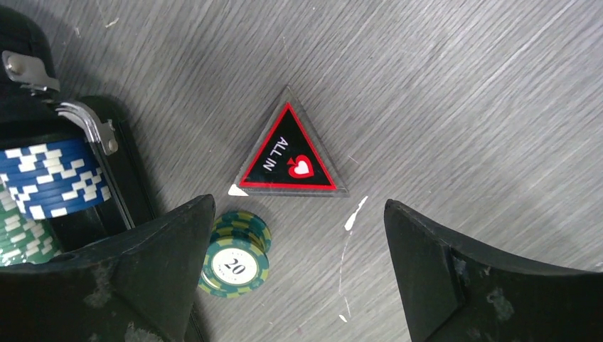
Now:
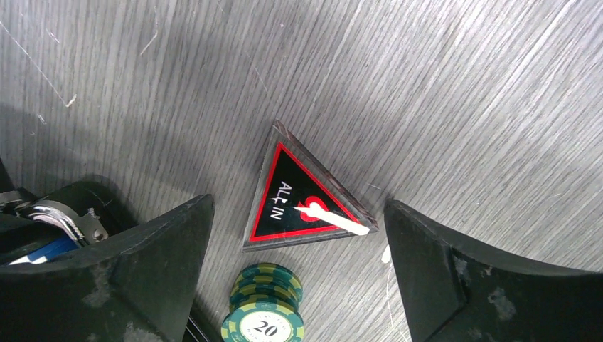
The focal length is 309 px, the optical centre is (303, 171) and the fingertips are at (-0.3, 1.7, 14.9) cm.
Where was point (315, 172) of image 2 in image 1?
[310, 135]
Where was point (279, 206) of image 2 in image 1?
[273, 158]
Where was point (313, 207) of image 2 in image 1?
[301, 165]
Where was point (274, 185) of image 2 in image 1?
[273, 139]
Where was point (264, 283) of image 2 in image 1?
[240, 227]
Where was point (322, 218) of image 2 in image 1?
[306, 177]
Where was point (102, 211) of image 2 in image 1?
[117, 126]
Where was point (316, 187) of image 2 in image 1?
[308, 149]
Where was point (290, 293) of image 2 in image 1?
[261, 242]
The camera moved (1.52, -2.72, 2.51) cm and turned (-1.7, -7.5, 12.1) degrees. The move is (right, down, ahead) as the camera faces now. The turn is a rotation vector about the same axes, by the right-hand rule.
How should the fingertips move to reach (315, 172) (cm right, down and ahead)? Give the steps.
Same point in image 1: (310, 135)
Lens distortion: small
Without the rotation = (310, 135) rotated by (1.7, 7.5, -12.1) degrees = (342, 120)
Disparity in y = 120 − 172 = -52 px
Pixels from centre = 120 − 171 = -51 px
Depth = (focal length × move down − pixels from centre × move ahead) / disparity = (309 × (-2.72) − (-51) × 2.51) / (-52) = (-840.48 − (-128.01)) / (-52) = -712.47 / (-52) = 13.7 cm
Right of the camera = (x − centre x) × depth / focal length = (315 − 303) × 13.7 / 309 = 0.5 cm
Down from the camera = (y − centre y) × depth / focal length = (172 − 171) × 13.7 / 309 = 0.0 cm
From the fingertips = (right, down, depth) − fingertips = (0.5, 0.0, 13.7) − (-0.3, 1.7, 14.9) = (0.8, -1.7, -1.2) cm
Would closing now pinch that exact spot? no
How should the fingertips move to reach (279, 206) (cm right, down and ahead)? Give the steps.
Same point in image 1: (273, 158)
Lens distortion: small
Without the rotation = (273, 158) rotated by (1.7, 7.5, -12.1) degrees = (310, 151)
Disparity in y = 151 − 206 = -55 px
Pixels from centre = 151 − 171 = -20 px
Depth = (focal length × move down − pixels from centre × move ahead) / disparity = (309 × (-2.72) − (-20) × 2.51) / (-55) = (-840.48 − (-50.2)) / (-55) = -790.28 / (-55) = 14.4 cm
Right of the camera = (x − centre x) × depth / focal length = (279 − 303) × 14.4 / 309 = -1.1 cm
Down from the camera = (y − centre y) × depth / focal length = (206 − 171) × 14.4 / 309 = 1.6 cm
From the fingertips = (right, down, depth) − fingertips = (-1.1, 1.6, 14.4) − (-0.3, 1.7, 14.9) = (-0.8, -0.1, -0.5) cm
Would closing now pinch that exact spot? yes
